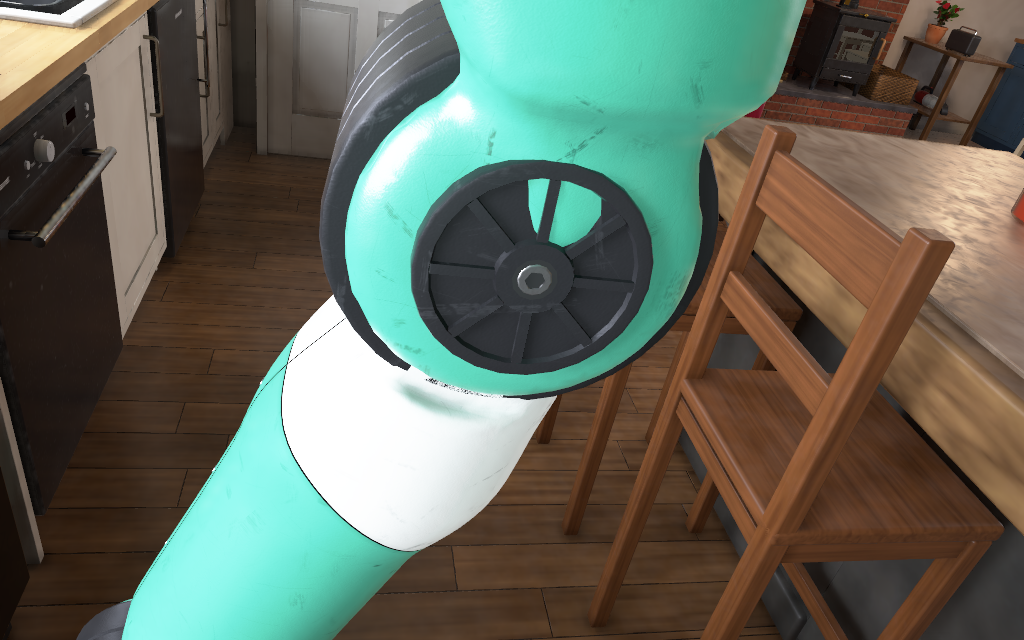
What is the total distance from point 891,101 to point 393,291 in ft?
21.871

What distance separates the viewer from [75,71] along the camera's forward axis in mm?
1499

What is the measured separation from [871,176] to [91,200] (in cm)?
168.7

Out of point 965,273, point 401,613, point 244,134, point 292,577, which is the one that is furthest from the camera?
point 244,134

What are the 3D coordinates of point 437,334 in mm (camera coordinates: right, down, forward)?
(-18, 4, 176)

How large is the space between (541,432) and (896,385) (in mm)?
1153

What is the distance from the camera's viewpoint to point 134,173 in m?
2.029

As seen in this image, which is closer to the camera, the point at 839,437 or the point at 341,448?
the point at 341,448

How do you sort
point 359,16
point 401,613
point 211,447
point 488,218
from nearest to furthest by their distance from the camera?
point 488,218, point 401,613, point 211,447, point 359,16

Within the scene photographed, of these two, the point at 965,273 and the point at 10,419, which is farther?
the point at 10,419

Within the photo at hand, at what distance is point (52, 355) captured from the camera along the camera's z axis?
145.3cm

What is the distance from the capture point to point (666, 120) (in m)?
0.150

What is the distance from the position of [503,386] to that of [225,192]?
10.385ft

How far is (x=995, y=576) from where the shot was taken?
3.784 ft

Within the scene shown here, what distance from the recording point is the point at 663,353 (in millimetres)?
2596

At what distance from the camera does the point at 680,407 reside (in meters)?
1.250

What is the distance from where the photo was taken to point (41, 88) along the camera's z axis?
130.4cm

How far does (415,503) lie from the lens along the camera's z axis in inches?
8.60

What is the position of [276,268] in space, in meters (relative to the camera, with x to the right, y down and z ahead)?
(-0.852, -0.186, 2.623)

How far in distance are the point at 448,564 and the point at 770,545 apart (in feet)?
2.912

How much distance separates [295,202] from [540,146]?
3.129 metres

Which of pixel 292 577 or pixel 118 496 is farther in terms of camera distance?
pixel 118 496

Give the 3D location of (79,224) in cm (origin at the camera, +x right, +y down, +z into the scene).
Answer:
(-93.2, -20.6, 156.3)
